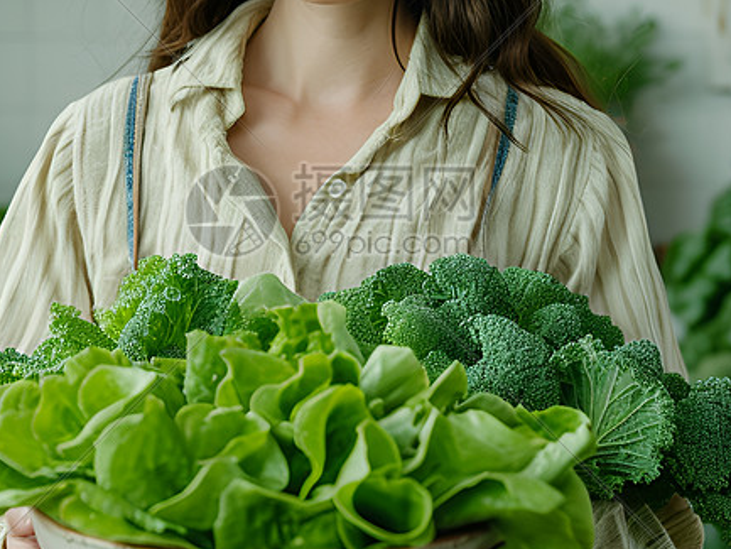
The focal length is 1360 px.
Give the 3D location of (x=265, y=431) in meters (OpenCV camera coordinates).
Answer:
(-0.04, 0.06, 0.56)

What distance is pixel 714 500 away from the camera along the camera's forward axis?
692 mm

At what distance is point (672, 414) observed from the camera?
2.12ft

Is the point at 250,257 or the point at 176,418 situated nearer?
the point at 176,418

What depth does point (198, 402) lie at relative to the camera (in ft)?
1.91

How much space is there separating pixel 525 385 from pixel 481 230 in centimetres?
22

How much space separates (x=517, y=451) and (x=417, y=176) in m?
0.31

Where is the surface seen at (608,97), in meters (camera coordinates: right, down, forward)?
(0.18, -0.13, 1.00)

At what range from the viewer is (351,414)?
0.57m

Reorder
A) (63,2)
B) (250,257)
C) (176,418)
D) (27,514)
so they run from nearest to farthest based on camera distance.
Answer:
(176,418) < (27,514) < (250,257) < (63,2)

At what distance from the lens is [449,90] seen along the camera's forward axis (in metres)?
0.85

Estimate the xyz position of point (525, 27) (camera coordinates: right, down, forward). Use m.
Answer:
(0.10, -0.16, 0.88)

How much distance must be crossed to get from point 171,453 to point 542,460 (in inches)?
6.0

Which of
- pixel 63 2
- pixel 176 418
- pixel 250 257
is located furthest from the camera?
pixel 63 2

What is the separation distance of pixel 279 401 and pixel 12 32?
60.7 inches

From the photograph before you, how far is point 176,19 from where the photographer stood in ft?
3.01

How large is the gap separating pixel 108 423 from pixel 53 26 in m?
1.52

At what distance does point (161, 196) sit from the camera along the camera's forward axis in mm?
844

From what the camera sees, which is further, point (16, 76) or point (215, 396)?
point (16, 76)

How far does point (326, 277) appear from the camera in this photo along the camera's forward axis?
0.82 m

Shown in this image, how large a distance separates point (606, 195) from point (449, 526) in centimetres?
35

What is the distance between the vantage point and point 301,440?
560 millimetres
